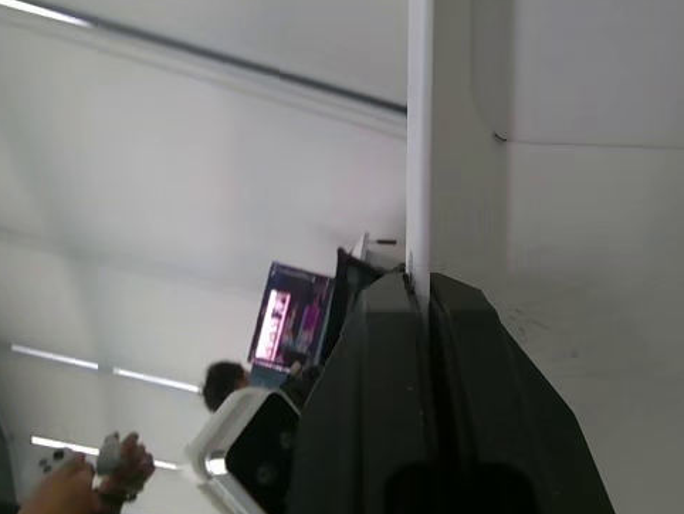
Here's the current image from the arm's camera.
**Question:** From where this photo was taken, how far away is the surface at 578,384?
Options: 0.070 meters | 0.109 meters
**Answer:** 0.109 meters

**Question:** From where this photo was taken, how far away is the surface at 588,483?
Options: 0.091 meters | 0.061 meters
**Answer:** 0.061 meters

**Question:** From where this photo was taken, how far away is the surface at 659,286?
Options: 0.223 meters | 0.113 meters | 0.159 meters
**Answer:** 0.113 meters

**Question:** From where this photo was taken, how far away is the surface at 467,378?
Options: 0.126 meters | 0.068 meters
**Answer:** 0.068 meters

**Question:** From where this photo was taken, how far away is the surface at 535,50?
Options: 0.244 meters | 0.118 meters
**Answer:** 0.118 meters

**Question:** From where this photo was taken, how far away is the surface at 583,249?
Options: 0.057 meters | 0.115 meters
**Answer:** 0.115 meters

